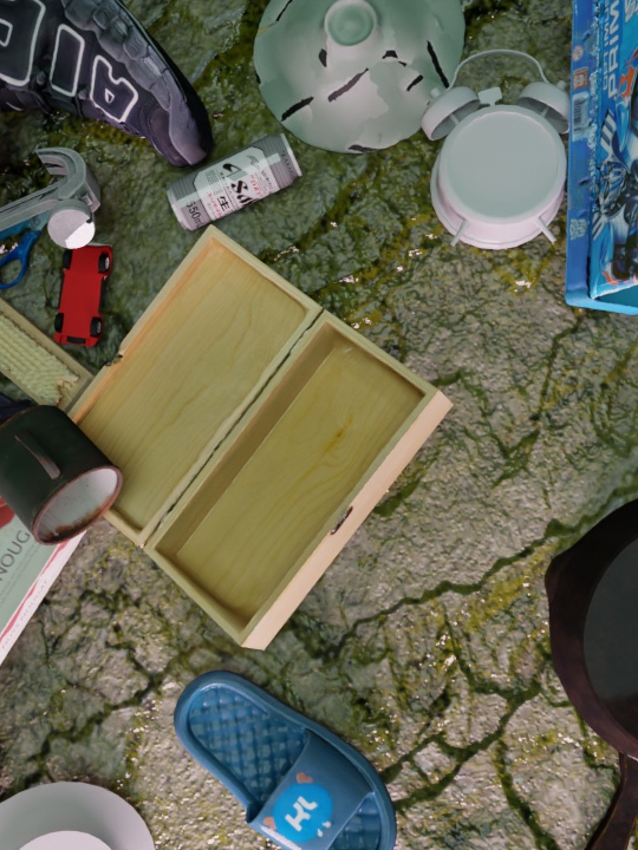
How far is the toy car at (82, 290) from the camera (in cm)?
92.2
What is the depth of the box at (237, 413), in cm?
87.9
